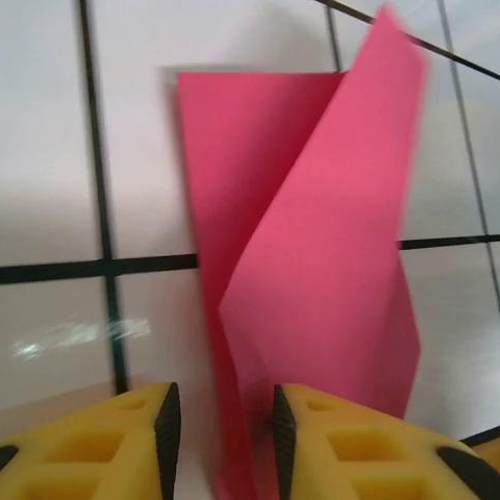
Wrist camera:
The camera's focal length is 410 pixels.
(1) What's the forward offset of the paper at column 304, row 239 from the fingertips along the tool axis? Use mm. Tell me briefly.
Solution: Something like 35 millimetres.
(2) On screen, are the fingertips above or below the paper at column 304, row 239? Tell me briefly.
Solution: In the shot, the fingertips are below the paper at column 304, row 239.
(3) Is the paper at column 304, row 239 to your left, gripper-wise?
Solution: no
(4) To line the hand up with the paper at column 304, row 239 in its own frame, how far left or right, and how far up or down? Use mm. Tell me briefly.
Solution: Go 21 millimetres right and 25 millimetres up.
